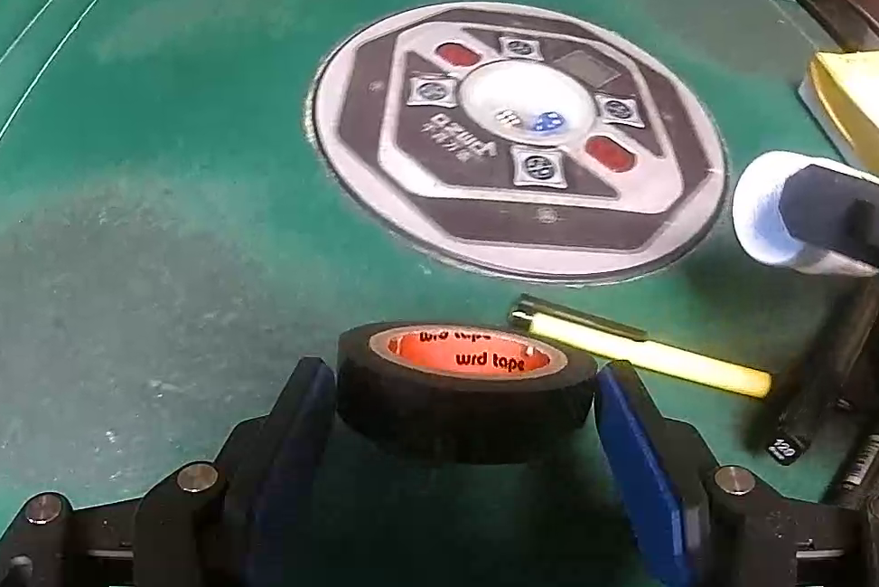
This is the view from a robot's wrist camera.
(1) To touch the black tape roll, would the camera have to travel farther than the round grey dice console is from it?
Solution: no
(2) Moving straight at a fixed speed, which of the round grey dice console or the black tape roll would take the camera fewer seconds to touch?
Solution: the black tape roll
